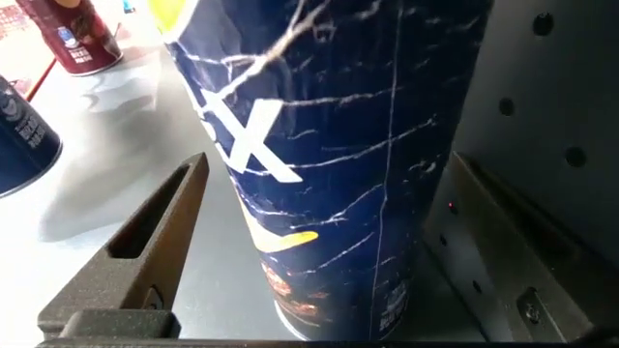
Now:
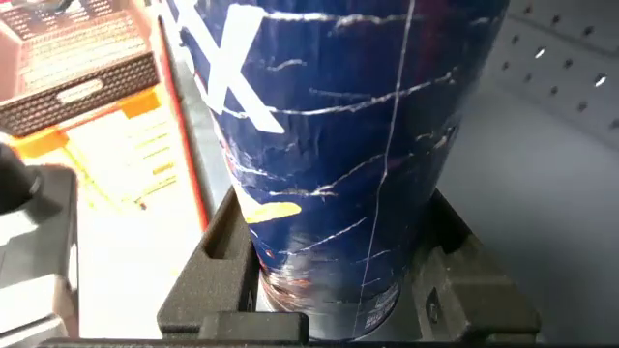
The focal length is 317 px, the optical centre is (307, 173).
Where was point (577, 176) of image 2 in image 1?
hidden
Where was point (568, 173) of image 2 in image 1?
hidden
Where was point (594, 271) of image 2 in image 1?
out of view
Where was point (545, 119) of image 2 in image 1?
hidden
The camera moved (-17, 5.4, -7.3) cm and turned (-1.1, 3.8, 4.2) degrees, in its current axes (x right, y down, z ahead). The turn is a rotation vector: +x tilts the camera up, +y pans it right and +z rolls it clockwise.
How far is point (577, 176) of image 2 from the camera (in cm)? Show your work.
Match in image 1: hidden, so can't triangulate
Estimated depth ≈ 24.4 cm
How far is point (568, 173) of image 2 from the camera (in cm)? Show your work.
Match in image 1: hidden, so can't triangulate
Estimated depth ≈ 24.7 cm
